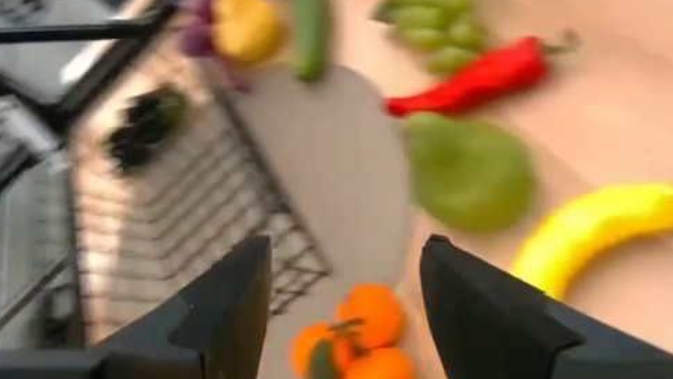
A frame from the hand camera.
<question>distance camera the surface at [243, 79]
a) 523 millimetres
b) 1102 millimetres</question>
<answer>a) 523 millimetres</answer>
<question>Which one is more distant from the lens: the surface at [311, 204] or the surface at [100, 104]?
a) the surface at [100, 104]
b) the surface at [311, 204]</question>
<answer>a) the surface at [100, 104]</answer>
<question>i need the depth for the surface at [318, 7]
a) 478 millimetres
b) 227 millimetres
c) 108 millimetres
d) 51 millimetres</question>
<answer>a) 478 millimetres</answer>
<question>please estimate depth for the surface at [145, 36]
a) 3548 millimetres
b) 1225 millimetres
c) 720 millimetres
d) 2085 millimetres</question>
<answer>c) 720 millimetres</answer>
<question>Tell me the distance from the viewpoint to the surface at [394, 91].
a) 126 millimetres
b) 405 millimetres
c) 226 millimetres</question>
<answer>b) 405 millimetres</answer>
<question>Quick one: depth of the surface at [223, 246]?
a) 212 millimetres
b) 148 millimetres
c) 305 millimetres
d) 438 millimetres</question>
<answer>d) 438 millimetres</answer>
<question>Please give distance of the surface at [243, 79] from the surface at [318, 7].
a) 303 millimetres
b) 191 millimetres
c) 121 millimetres</question>
<answer>c) 121 millimetres</answer>
